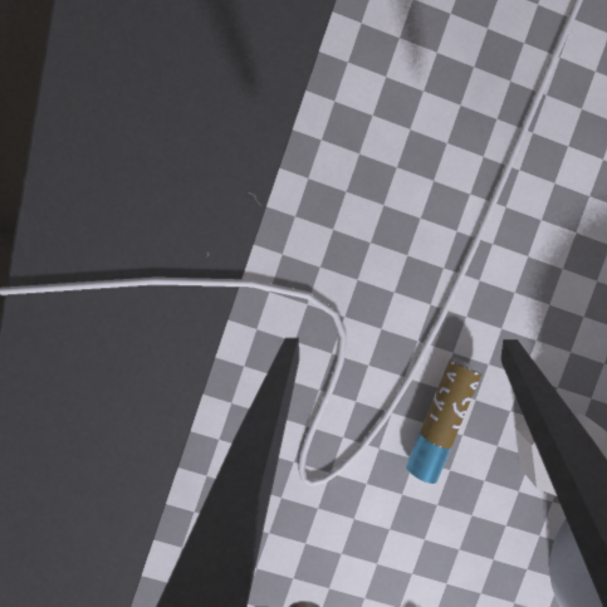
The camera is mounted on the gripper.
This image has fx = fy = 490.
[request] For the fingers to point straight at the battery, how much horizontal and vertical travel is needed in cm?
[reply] 2 to the right, then 6 down
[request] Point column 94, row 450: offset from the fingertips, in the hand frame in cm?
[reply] 12 to the left, then 7 down, then 3 forward
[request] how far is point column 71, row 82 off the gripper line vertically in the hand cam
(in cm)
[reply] 7 up
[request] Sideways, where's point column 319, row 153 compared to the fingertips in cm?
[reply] 3 to the left
